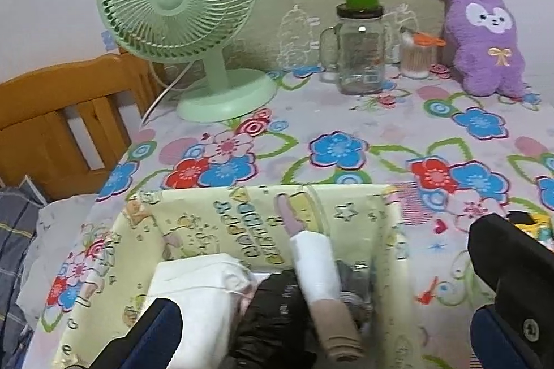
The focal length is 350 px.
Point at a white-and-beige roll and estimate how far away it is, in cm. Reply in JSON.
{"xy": [323, 288], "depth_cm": 19.9}
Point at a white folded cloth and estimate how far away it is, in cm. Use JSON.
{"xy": [202, 311], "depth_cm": 20.5}
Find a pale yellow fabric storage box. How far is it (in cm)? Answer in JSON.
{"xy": [394, 277], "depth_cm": 18.0}
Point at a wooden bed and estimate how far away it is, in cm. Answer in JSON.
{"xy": [38, 130], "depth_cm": 63.0}
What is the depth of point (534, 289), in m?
0.063
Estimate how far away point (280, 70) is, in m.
0.632
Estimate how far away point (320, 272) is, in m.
0.210
